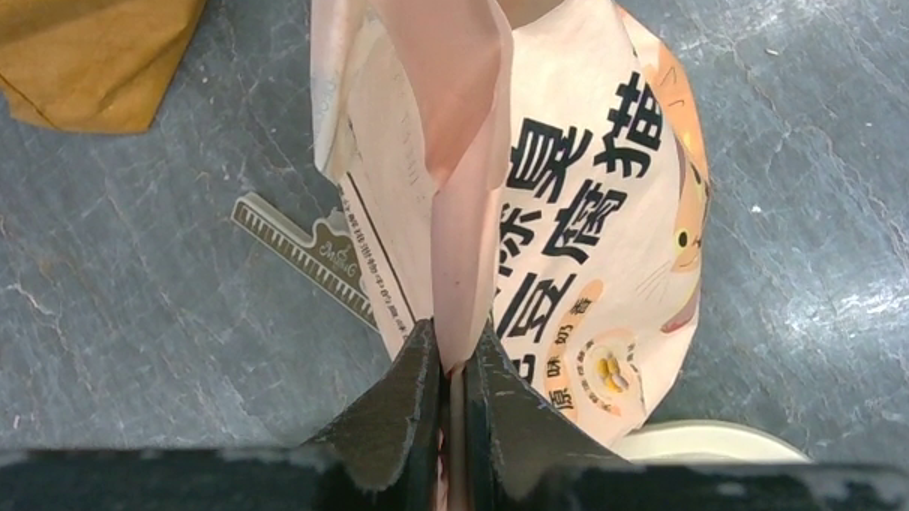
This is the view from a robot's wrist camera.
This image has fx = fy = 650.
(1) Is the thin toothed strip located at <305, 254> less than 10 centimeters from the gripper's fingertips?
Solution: nope
